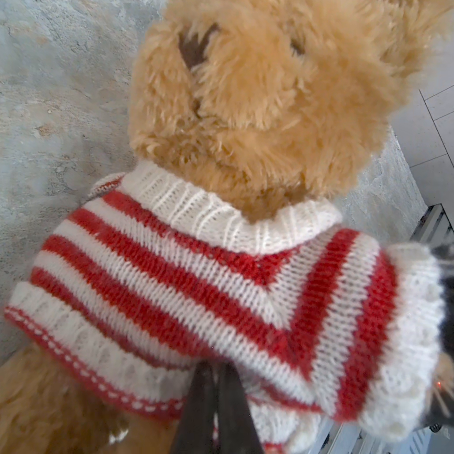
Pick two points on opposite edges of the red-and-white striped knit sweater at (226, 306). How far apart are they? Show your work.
True size ≈ 12.7 cm
Edge pixels: (40, 250), (434, 369)
Apparent size = √((434 - 40)² + (369 - 250)²) = 412 px
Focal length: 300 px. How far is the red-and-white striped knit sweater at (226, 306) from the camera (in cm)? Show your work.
Distance = focal length · true size / apparent size = 300 · 12.7 / 412 = 9.2 cm
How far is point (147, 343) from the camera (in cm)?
8.9
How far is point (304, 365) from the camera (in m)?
0.081
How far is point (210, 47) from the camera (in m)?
0.090
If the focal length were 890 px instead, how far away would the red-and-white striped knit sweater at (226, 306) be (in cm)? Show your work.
Distance = focal length · true size / apparent size = 890 · 12.7 / 412 = 27.4 cm
